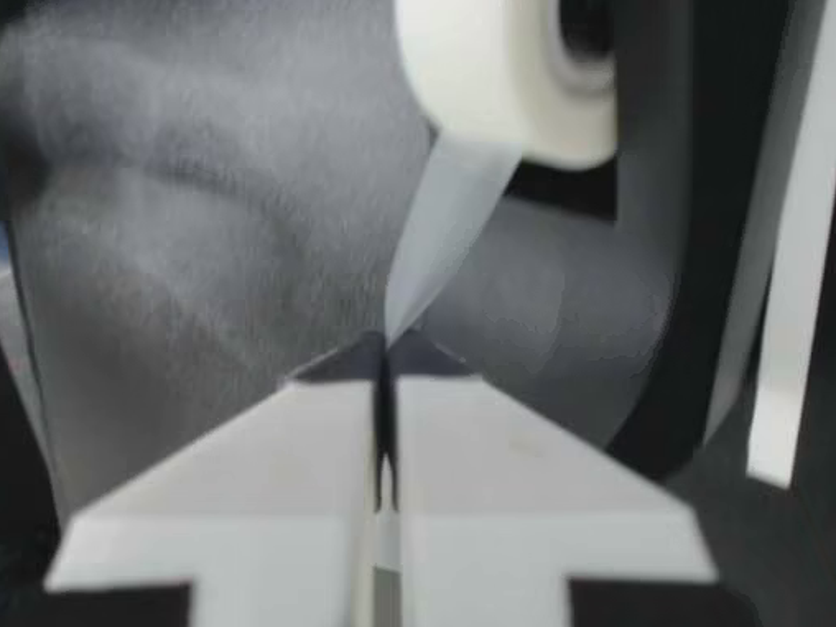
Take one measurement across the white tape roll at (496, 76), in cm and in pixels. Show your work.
True span ≈ 3.0 cm
Edge pixels: (404, 63), (609, 63)
Apparent span = 609 − 404 = 205 px
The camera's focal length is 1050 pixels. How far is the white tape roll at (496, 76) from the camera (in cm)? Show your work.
Depth = focal length × true span ÷ apparent span = 1050 × 3.0 ÷ 205 = 15.4 cm
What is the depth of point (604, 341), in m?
0.18
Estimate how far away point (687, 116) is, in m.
0.15
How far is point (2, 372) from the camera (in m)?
2.91
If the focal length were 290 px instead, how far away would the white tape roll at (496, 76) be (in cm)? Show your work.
Depth = focal length × true span ÷ apparent span = 290 × 3.0 ÷ 205 = 4.2 cm
